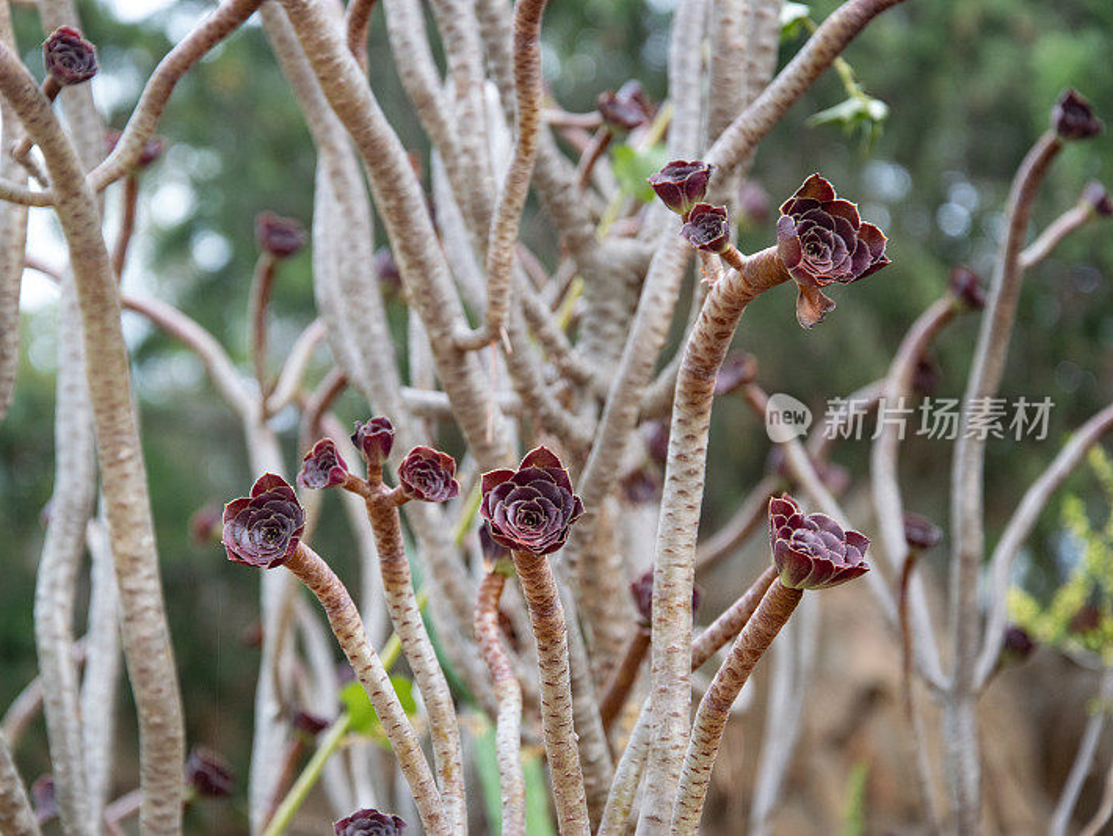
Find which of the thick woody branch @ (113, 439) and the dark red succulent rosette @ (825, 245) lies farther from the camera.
The thick woody branch

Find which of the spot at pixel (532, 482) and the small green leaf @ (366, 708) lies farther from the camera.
The small green leaf @ (366, 708)

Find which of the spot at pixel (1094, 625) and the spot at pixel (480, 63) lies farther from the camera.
The spot at pixel (1094, 625)

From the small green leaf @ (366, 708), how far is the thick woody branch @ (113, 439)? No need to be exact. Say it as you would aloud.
Thirty-nine centimetres

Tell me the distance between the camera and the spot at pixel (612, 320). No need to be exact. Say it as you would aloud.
One hundred sixty-nine centimetres

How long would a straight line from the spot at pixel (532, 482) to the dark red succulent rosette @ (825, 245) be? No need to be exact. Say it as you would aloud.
Twenty-three centimetres

